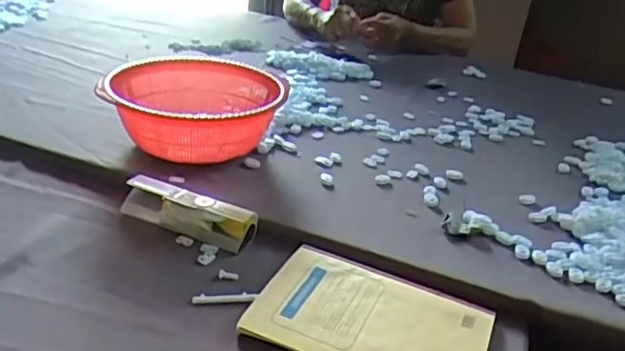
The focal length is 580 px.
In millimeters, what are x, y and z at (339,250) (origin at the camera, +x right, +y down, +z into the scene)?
(30, 81, 632)

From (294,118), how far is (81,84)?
15.05 inches

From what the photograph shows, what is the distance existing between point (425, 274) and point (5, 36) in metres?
1.03

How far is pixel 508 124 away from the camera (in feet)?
3.41

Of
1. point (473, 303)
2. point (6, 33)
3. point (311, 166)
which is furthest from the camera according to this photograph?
point (6, 33)

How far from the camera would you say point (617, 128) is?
121.3 cm

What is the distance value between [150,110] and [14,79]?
45.5 centimetres

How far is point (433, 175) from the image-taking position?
2.661 ft

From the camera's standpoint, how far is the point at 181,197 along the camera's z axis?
0.65 m

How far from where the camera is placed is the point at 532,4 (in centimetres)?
255.5

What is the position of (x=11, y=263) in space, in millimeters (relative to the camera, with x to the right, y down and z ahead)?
(-299, 88, 579)

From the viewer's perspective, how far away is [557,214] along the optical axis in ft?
2.45

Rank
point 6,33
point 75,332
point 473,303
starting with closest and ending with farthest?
point 75,332
point 473,303
point 6,33

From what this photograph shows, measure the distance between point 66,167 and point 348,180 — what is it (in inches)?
14.45

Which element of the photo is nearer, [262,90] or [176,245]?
[176,245]

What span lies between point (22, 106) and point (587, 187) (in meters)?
0.86

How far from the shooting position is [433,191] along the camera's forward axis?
764mm

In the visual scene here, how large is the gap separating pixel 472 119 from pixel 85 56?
752 mm

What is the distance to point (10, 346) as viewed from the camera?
490 mm

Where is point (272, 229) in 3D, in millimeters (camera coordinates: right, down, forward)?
(-46, 61, 657)

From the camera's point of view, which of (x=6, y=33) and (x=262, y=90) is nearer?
(x=262, y=90)

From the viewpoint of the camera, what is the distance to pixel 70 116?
0.88 metres

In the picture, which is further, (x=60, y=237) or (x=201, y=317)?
(x=60, y=237)
